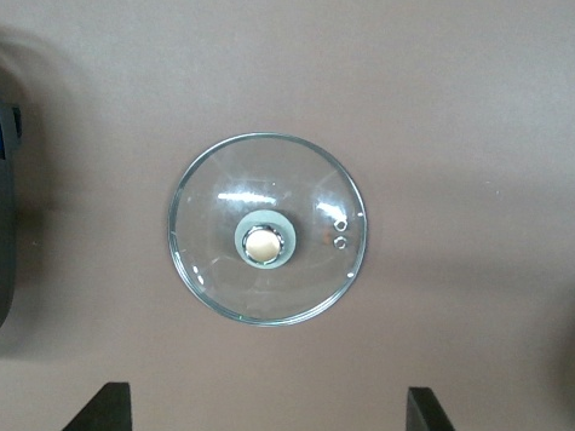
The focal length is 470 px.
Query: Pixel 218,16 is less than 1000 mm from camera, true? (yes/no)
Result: yes
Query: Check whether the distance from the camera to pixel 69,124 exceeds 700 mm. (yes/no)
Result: no
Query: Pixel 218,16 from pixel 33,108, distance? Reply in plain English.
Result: 242 mm
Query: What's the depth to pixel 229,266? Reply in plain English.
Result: I'd say 584 mm.
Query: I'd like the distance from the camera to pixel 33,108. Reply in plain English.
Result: It's about 557 mm away.
